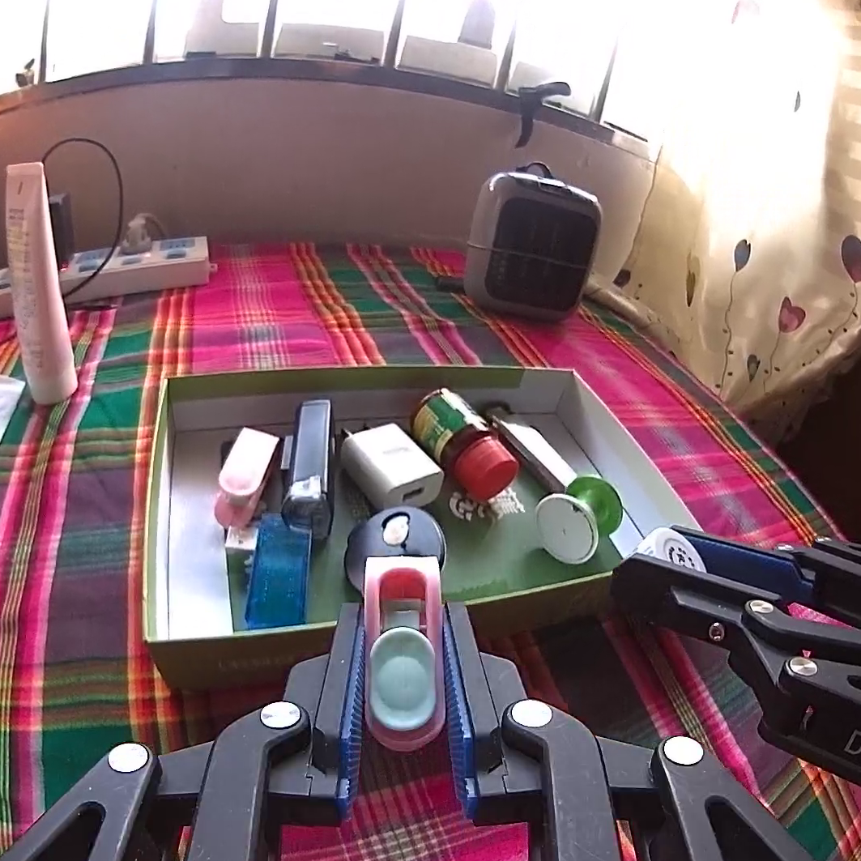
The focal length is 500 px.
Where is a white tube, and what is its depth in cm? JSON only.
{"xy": [36, 271], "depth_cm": 19.5}
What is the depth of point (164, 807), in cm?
6.2
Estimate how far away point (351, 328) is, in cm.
36.6
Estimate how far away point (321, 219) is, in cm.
52.3
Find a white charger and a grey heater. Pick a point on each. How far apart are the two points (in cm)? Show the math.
White charger: pixel (390, 465), depth ~ 22.5 cm
Grey heater: pixel (533, 248), depth ~ 39.2 cm
Offset across the image ~ 23.6 cm
Depth offset = 39.2 - 22.5 = 16.7 cm
Straight-line distance = sqrt(offset across the image**2 + depth offset**2) = sqrt(23.6**2 + 16.7**2) = 28.9 cm
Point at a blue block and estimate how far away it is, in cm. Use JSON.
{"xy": [277, 578], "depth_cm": 17.9}
